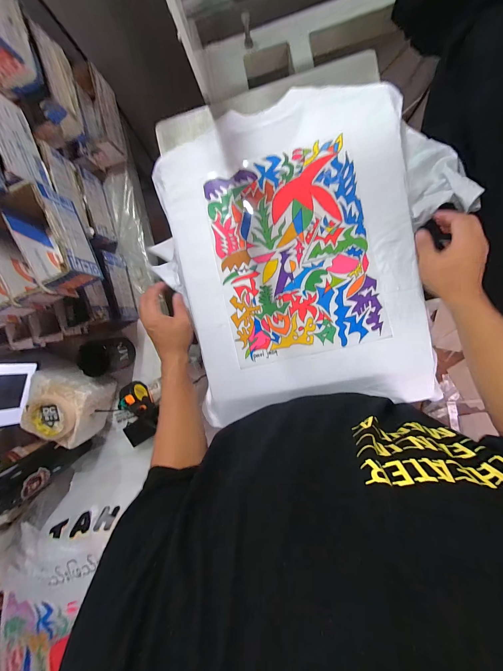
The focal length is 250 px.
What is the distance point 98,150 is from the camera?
55.4 centimetres

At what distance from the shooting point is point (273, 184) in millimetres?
437

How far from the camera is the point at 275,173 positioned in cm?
43.5

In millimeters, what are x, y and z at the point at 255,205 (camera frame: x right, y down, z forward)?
(7, -227, 445)

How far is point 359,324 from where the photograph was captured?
0.445m

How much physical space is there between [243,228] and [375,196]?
0.226 meters

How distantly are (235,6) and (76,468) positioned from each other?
1.083m

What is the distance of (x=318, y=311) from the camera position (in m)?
0.451

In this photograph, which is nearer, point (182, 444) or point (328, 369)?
point (182, 444)

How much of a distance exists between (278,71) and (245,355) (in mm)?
599

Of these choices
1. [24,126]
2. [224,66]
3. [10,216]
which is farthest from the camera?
[224,66]

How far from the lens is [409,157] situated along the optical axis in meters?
0.447

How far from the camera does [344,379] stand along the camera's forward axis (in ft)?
1.499

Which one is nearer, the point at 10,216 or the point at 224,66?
the point at 10,216

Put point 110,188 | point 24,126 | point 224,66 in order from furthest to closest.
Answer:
point 110,188
point 224,66
point 24,126

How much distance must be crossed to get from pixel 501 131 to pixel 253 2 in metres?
0.524

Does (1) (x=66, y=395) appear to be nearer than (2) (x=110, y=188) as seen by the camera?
Yes

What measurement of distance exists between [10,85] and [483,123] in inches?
30.60

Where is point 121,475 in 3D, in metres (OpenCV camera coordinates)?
(-0.304, 0.328, 0.594)

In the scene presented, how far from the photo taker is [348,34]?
1.669ft

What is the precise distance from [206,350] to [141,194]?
1.450 feet

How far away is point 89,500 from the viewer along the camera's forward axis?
566 millimetres

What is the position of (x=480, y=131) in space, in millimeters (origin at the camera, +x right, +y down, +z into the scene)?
(376, -335, 417)
